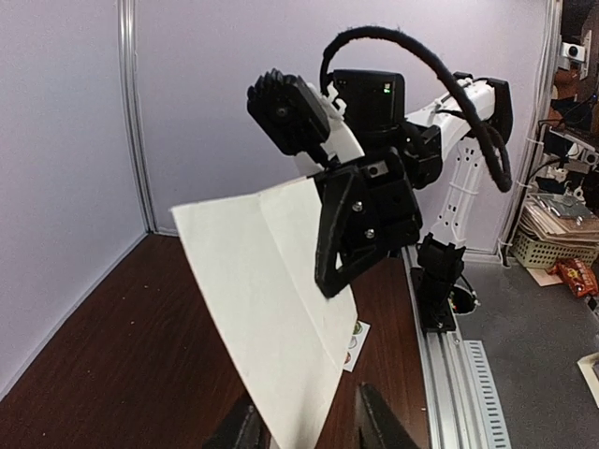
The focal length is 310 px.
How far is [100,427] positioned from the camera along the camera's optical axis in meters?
0.34

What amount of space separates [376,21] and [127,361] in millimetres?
823

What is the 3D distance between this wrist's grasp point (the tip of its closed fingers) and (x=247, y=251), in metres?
0.05

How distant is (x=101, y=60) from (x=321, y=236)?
770 millimetres

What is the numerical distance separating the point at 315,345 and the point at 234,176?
70.1 centimetres

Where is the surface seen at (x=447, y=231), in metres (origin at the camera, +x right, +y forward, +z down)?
(0.246, 0.519, -0.005)

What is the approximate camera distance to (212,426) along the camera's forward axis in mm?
376

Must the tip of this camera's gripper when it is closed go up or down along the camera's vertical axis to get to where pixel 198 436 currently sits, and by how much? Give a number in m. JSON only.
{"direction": "down", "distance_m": 0.228}

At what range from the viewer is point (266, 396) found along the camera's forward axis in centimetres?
8.6

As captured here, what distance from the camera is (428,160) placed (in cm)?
29.8

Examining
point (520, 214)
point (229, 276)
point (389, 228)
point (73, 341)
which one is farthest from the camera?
point (520, 214)

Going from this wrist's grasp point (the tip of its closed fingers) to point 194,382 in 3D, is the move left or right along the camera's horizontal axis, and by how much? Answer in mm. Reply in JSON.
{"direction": "left", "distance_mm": 181}

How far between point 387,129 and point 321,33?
48.0 cm

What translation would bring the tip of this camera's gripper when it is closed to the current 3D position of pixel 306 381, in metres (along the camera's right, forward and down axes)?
(-0.002, 0.023, 0.005)

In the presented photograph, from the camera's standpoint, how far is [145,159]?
2.596ft

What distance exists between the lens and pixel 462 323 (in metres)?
0.56

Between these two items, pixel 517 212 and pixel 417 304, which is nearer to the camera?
pixel 417 304

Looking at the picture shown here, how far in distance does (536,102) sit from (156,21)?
3.087 feet

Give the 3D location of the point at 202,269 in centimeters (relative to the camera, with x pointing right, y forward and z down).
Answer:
(-2.7, 7.7, 0.9)

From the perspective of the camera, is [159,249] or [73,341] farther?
[159,249]

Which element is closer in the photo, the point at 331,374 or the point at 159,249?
the point at 331,374

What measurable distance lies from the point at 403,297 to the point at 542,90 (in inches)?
23.04

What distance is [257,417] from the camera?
7.9cm

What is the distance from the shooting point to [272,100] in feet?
0.57

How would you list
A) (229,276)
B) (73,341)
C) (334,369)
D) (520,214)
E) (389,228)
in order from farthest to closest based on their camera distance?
1. (520,214)
2. (73,341)
3. (389,228)
4. (334,369)
5. (229,276)

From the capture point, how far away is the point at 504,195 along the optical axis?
696 mm

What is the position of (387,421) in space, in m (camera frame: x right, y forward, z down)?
(0.020, 0.068, 0.047)
